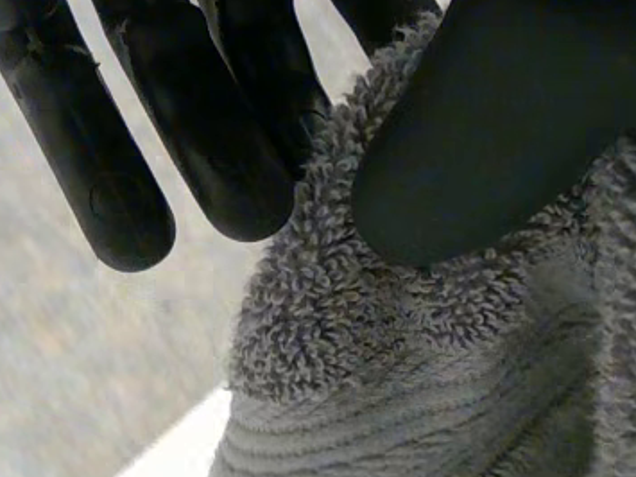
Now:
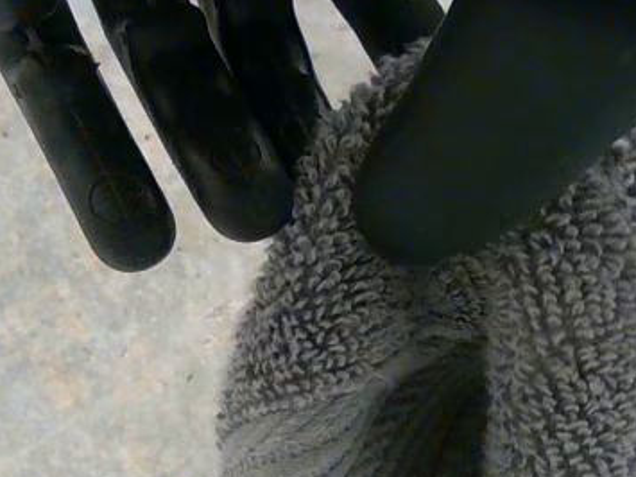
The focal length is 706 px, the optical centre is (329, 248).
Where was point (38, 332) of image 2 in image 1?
[14, 289]
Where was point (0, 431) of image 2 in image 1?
out of view
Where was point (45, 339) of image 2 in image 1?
[22, 294]
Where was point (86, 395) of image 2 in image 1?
[73, 340]
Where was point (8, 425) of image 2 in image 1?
[4, 379]
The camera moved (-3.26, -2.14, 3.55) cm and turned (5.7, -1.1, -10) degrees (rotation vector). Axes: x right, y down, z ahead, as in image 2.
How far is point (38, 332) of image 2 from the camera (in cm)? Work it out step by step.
Match in image 1: (14, 289)
Lens distortion: small
With the camera's turn undone = (14, 289) rotated by (-5.7, 1.1, 10) degrees = (20, 305)
Disparity in y = 305 - 332 = -27 px
Pixels from centre = 305 - 248 = 57 px
Depth = (focal length * move down - pixels from centre * move ahead) / disparity = (706 * (-2.14) - 57 * 3.55) / (-27) = (-1510.84 - 202.35) / (-27) = -1713.19 / (-27) = 63.5 cm
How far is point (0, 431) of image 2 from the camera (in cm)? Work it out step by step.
Match in image 1: out of view, so can't triangulate
Estimated depth ≈ 62.1 cm
